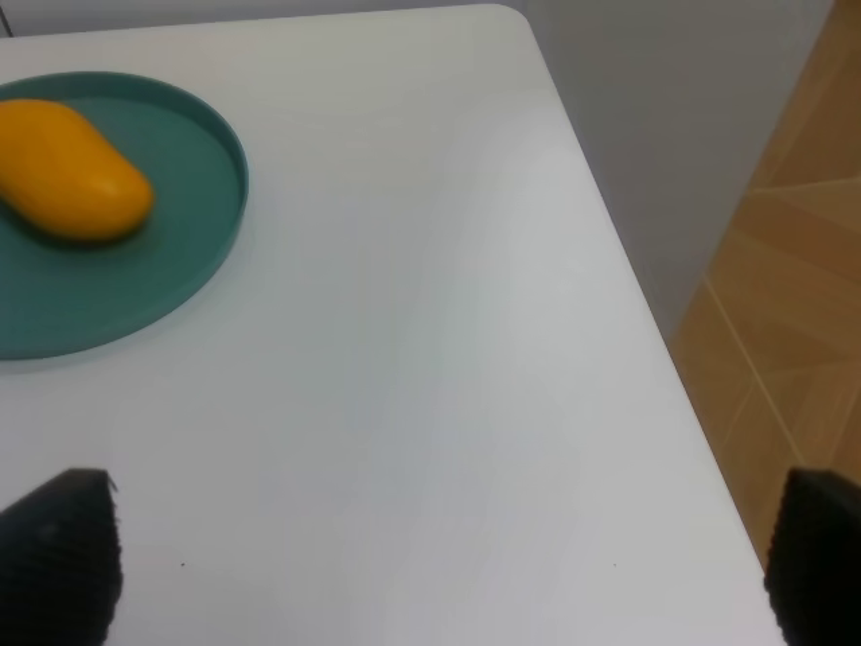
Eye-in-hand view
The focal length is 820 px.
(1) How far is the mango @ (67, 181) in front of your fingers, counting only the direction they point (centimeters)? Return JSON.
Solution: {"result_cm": 35.6}
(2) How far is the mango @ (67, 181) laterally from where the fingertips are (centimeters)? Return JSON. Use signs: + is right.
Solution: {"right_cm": -19.2}
